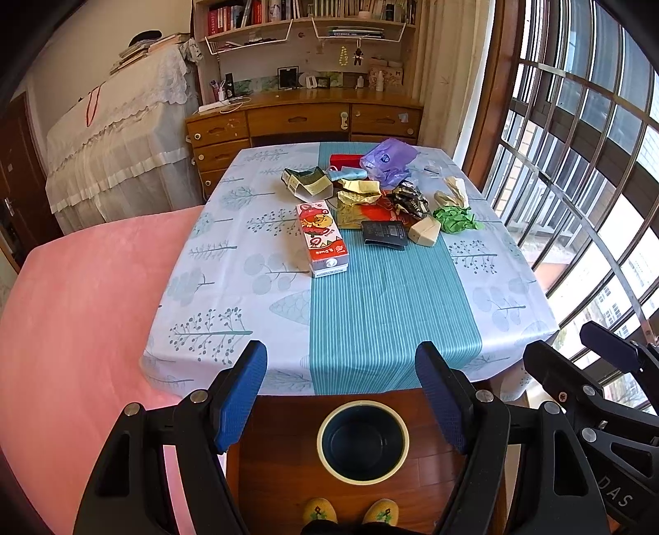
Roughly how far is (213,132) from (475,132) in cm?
125.0

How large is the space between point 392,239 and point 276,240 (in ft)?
0.64

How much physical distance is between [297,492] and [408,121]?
5.272 ft

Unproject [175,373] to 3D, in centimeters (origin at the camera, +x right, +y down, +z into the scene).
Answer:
(-25.1, 14.1, 30.7)

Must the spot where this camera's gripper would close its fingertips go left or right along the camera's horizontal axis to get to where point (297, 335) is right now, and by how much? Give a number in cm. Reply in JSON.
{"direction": "left", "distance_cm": 5.2}

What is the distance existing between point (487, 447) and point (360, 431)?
0.89 metres

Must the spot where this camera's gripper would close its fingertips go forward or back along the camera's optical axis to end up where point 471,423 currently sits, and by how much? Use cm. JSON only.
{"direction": "back", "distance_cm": 6.6}

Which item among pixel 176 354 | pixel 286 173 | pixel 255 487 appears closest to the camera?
pixel 176 354

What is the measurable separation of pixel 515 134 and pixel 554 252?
1.629ft

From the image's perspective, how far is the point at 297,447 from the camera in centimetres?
71.1

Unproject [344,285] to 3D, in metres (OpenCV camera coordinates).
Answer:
(0.008, 0.005, 0.362)

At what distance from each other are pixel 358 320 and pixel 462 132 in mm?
850

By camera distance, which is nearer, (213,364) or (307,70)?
(213,364)

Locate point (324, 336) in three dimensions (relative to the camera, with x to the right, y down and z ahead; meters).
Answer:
(-0.018, 0.069, 0.311)

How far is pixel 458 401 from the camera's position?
7.2cm

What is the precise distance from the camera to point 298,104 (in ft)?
3.15

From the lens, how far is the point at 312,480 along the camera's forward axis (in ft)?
2.10

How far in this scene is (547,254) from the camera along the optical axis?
0.64 metres

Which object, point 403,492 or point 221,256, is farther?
point 403,492

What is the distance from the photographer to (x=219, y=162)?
1.17 m

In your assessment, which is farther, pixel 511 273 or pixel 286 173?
pixel 286 173

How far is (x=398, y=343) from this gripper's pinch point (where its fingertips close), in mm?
196

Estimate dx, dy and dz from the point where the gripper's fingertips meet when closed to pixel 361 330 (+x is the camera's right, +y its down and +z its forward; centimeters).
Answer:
(2.8, 2.8, 18.7)

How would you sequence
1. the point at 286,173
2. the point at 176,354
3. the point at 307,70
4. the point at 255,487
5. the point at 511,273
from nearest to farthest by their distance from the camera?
1. the point at 176,354
2. the point at 511,273
3. the point at 286,173
4. the point at 255,487
5. the point at 307,70

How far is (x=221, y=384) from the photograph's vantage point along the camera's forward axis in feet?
0.28

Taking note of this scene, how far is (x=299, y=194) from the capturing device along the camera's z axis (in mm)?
460

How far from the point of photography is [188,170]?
47.27 inches
